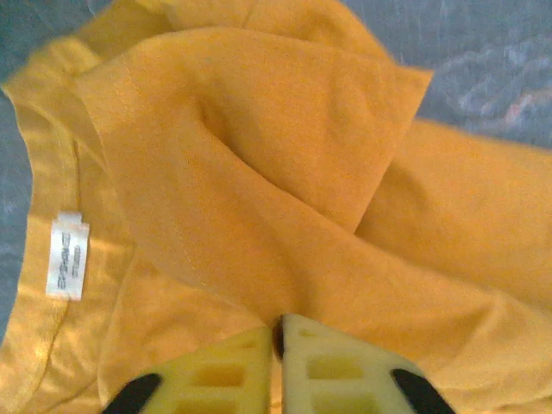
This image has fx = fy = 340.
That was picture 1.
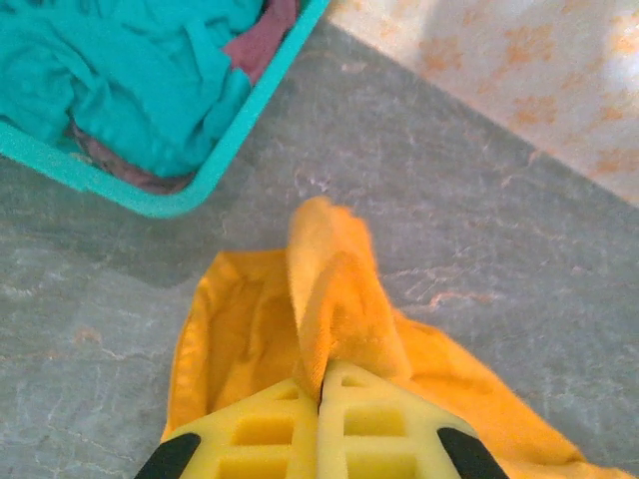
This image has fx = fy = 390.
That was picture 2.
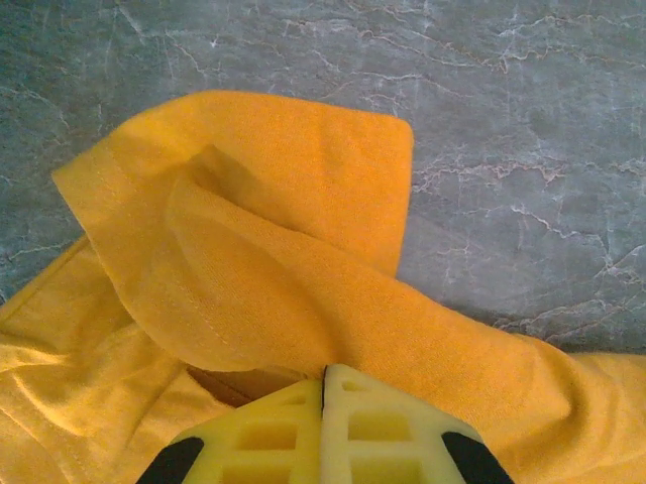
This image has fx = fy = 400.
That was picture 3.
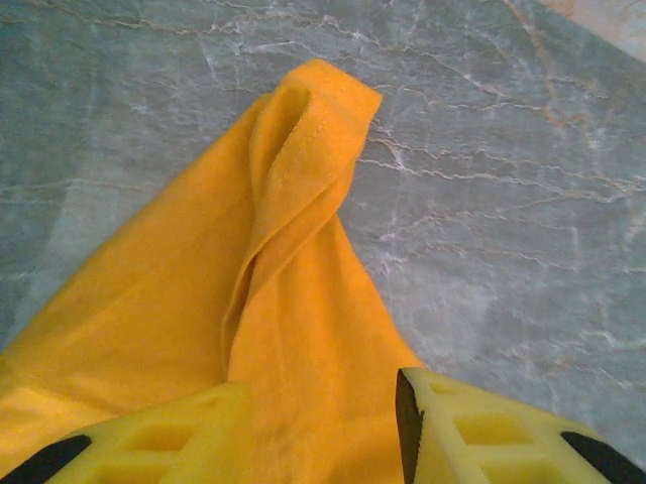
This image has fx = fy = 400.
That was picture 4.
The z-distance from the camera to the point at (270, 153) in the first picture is 16.0 cm.
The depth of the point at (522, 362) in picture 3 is 16.0 cm.
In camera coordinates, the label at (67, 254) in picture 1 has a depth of 16.8 cm.
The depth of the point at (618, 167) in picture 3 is 18.1 cm.
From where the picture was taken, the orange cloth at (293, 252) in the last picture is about 14.5 cm away.
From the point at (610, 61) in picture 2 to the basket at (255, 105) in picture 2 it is 39.8 cm.
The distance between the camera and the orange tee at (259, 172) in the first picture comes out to 16.1 cm.
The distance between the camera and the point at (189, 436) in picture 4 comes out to 6.8 cm.
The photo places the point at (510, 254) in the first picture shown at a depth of 19.4 cm.
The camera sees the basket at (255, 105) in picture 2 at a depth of 28.0 cm.
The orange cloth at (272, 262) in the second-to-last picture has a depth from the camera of 14.3 cm.
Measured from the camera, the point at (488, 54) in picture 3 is 16.8 cm away.
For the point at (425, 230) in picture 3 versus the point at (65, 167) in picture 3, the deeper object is the point at (425, 230) in picture 3.
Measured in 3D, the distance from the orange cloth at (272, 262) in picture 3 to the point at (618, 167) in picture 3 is 16.5 cm.
